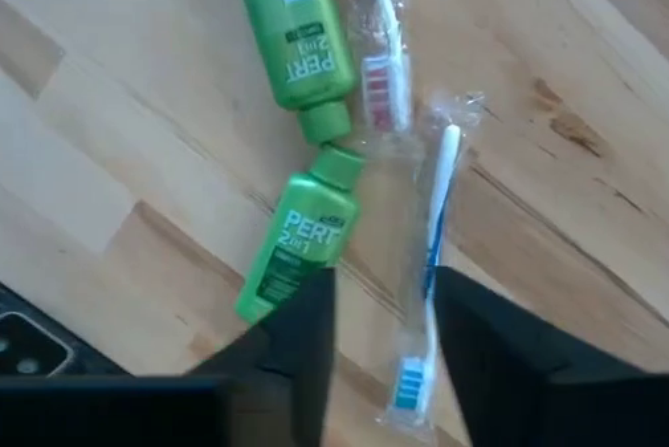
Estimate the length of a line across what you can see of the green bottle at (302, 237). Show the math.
Physical size ≈ 3.5 cm
Opposite edges: (272, 225), (339, 253)
Apparent size = sqrt((339 - 272)^2 + (253 - 225)^2) = 73 px
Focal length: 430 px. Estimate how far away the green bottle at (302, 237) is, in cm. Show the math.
Depth = focal length * physical size / apparent size = 430 * 3.5 / 73 = 20.6 cm
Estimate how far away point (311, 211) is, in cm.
19.9
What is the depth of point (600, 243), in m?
0.222
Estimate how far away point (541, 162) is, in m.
0.214
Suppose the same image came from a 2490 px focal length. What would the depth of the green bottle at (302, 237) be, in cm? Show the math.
Depth = focal length * physical size / apparent size = 2490 * 3.5 / 73 = 119.4 cm
